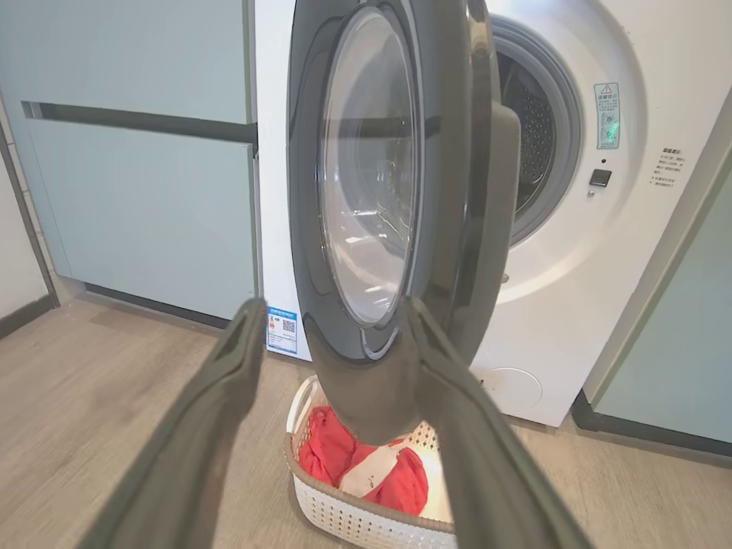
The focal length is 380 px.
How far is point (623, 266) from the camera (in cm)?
52.1
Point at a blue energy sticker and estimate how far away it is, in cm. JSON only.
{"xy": [605, 90], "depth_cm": 45.0}
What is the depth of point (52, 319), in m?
0.944
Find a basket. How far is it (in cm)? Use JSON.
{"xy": [374, 527], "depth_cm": 45.1}
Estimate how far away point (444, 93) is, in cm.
14.5
